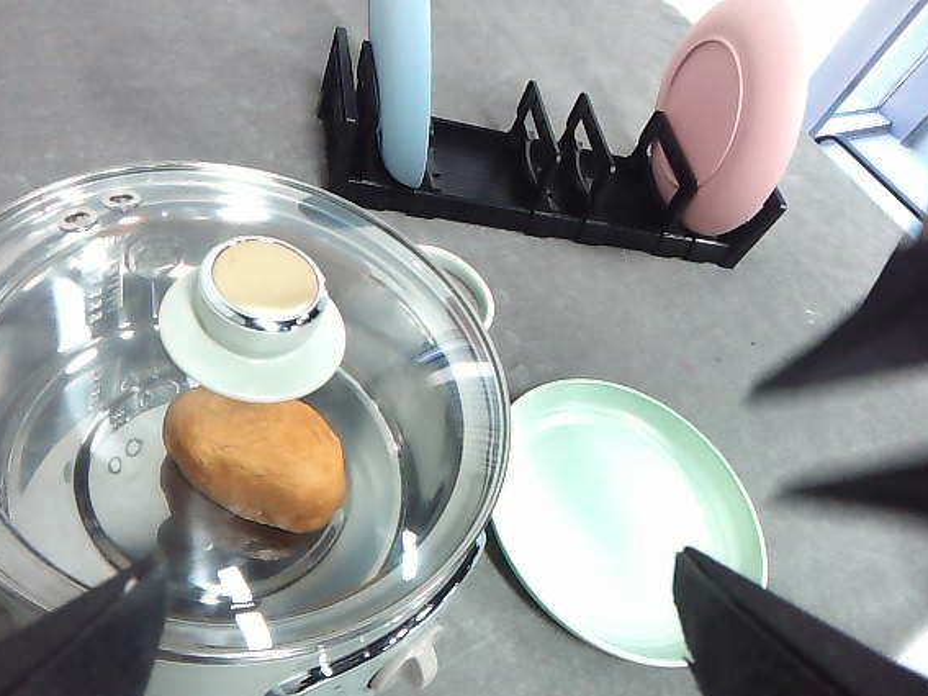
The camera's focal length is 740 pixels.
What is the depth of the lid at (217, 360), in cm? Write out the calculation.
True size ≈ 20.0 cm
Edge pixels: (151, 550), (281, 179)
Apparent size = √((281 − 151)² + (550 − 179)²) = 393 px
Distance from the camera = focal length × true size / apparent size = 740 × 20.0 / 393 = 37.7 cm
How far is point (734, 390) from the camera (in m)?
0.63
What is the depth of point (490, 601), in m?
0.45
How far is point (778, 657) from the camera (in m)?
0.09
